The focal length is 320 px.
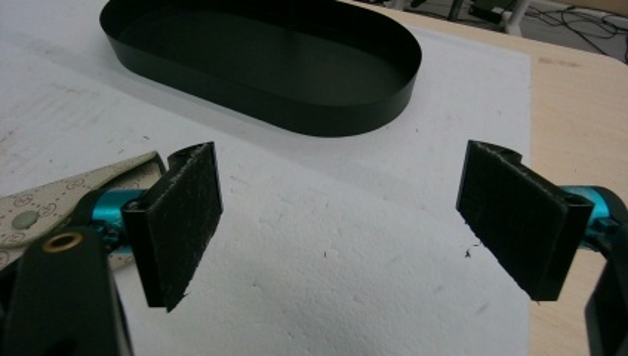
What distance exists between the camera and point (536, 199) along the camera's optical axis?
0.078m

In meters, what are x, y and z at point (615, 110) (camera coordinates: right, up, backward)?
(0.275, 0.061, -0.291)

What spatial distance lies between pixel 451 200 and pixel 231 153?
151 millimetres

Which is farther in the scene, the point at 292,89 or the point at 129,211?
the point at 292,89

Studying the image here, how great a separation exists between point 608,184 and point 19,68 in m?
0.485

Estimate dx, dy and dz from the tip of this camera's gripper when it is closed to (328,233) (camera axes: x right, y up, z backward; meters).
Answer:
(0.000, -0.026, -0.077)

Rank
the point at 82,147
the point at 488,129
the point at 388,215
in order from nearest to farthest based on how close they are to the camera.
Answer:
1. the point at 388,215
2. the point at 82,147
3. the point at 488,129

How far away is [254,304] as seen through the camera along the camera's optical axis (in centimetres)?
16.2

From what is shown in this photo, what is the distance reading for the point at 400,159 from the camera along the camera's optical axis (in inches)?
9.02

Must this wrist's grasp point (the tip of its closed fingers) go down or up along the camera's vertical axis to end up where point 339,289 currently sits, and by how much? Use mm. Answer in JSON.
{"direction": "down", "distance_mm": 52}

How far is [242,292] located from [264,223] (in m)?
0.043

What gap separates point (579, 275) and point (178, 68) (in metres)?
0.301

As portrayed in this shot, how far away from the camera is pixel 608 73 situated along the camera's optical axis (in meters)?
0.333

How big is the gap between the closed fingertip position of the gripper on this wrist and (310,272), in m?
0.077

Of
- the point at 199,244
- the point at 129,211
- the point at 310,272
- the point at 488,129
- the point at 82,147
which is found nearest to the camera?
the point at 129,211

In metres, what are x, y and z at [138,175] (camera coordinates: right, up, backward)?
(-0.100, 0.001, -0.183)

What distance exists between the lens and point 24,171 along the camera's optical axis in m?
0.211

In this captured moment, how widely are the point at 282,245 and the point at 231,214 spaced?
0.038 metres

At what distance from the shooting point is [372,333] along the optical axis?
155 millimetres

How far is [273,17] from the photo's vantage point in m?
0.349

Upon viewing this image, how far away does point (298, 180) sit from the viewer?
214 mm

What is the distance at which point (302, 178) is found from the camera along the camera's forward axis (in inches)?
8.45

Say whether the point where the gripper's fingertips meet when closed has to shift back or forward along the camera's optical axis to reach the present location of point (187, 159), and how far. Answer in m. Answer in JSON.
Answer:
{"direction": "back", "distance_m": 0.021}

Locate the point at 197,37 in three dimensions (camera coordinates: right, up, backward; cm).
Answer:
(-11.7, 14.1, -32.5)

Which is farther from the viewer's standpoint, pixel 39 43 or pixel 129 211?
pixel 39 43

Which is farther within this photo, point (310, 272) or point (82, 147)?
point (82, 147)

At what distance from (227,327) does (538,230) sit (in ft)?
0.449
